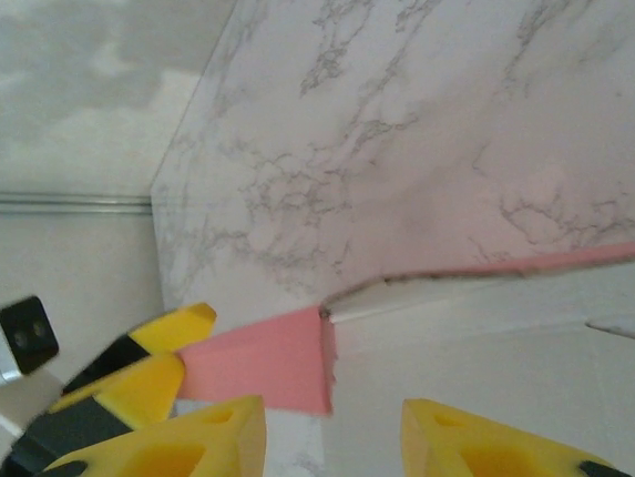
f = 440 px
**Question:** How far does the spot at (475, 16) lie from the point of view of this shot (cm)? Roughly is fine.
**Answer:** 22 centimetres.

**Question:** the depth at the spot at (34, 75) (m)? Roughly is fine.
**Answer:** 0.52 metres.

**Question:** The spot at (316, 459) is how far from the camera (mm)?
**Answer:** 362 millimetres.

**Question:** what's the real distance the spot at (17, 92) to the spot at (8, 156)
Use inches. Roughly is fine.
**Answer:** 7 inches.

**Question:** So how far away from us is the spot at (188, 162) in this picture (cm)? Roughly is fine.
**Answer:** 64 centimetres.

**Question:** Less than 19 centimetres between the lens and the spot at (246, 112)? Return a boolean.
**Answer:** False

